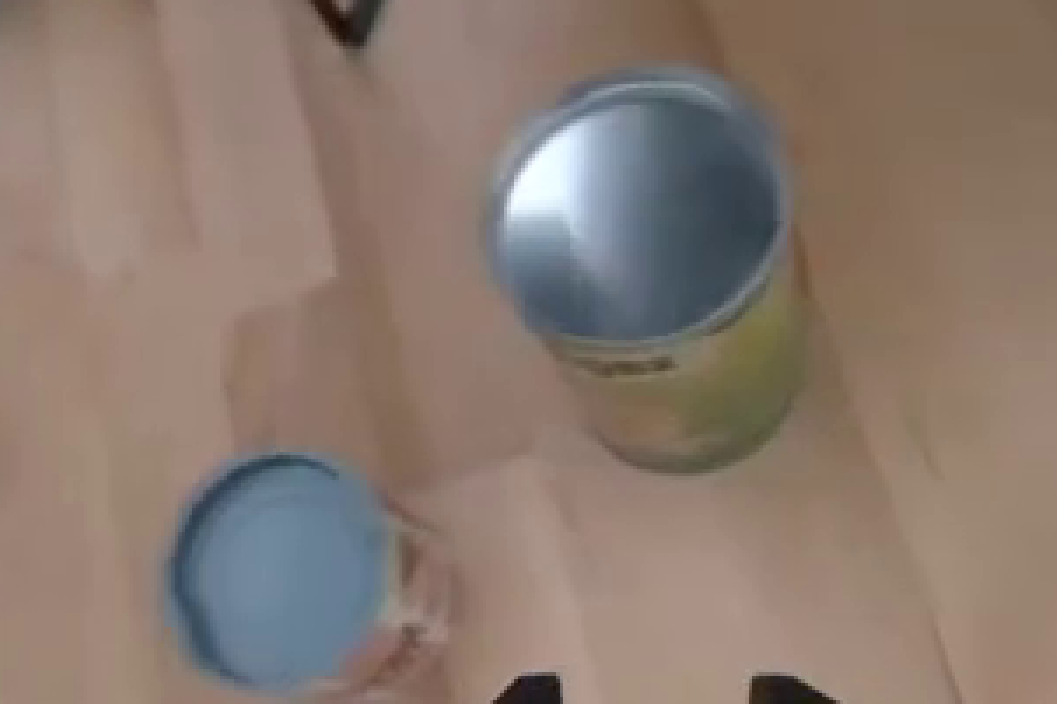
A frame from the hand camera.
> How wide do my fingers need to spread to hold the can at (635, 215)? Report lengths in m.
0.060
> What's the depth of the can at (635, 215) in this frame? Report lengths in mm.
239
